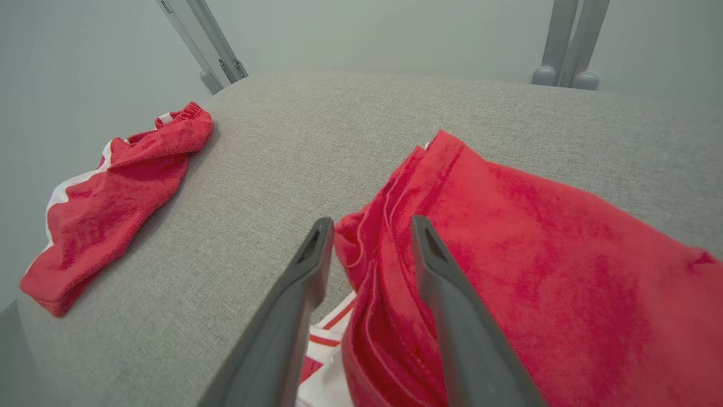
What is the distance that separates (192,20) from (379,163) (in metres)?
1.049

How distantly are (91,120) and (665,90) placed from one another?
1312 millimetres

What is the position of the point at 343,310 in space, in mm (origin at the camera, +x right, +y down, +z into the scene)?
(-11, 66, 172)

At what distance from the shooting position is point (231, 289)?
0.691 feet

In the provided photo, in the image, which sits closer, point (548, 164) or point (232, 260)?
point (548, 164)

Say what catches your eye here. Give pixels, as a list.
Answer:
- red garment [536, 255]

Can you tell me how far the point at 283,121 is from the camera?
1.126 feet

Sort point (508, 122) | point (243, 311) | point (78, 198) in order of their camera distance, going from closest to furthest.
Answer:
1. point (243, 311)
2. point (508, 122)
3. point (78, 198)

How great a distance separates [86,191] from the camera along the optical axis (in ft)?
1.006

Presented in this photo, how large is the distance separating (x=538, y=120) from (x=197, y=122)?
1.229 ft

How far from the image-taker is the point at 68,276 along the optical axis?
0.255m

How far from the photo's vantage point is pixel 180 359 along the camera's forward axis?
19.2 centimetres

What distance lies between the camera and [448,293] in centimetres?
7.8

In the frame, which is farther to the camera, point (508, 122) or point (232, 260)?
point (508, 122)

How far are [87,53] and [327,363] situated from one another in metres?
1.033

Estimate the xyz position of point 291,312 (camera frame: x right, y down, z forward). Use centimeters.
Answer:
(-1.8, 2.8, 7.2)

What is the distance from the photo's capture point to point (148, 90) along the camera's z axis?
0.860 m

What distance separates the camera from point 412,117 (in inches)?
11.12
